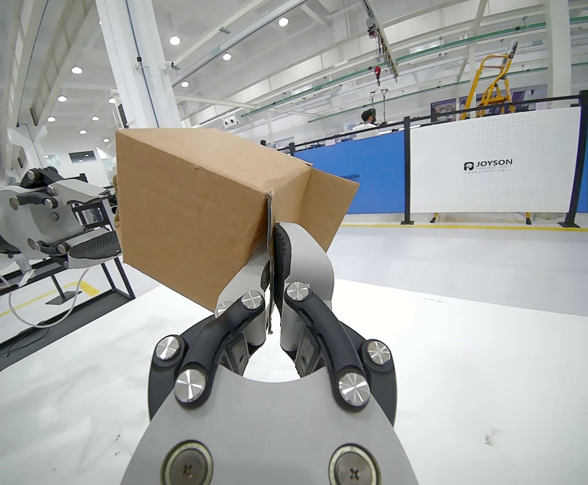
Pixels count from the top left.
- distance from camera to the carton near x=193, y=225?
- 12 cm
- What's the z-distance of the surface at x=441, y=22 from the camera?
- 380 cm
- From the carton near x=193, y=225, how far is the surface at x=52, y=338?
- 141 cm
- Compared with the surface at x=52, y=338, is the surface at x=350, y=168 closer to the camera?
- no
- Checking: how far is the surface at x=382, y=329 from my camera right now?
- 34 cm
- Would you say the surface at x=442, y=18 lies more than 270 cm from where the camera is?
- yes
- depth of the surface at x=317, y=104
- 523 cm
